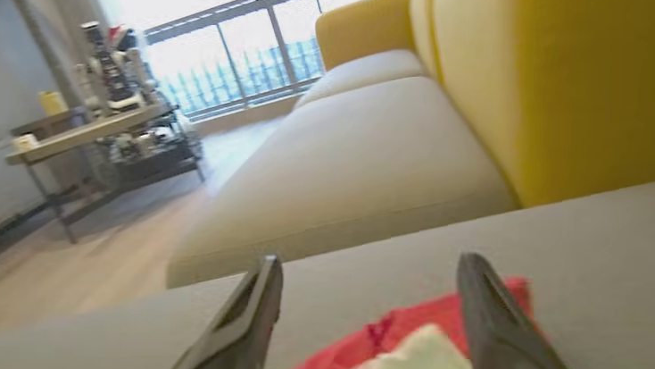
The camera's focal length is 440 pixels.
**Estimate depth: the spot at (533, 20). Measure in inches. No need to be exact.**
20 in.

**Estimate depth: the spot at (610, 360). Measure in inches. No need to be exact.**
9 in.

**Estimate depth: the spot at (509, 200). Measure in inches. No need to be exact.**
24 in.

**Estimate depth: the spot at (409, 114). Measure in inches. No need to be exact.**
41 in.

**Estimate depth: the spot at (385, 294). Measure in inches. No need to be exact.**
14 in.

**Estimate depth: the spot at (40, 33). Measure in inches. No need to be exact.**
128 in.

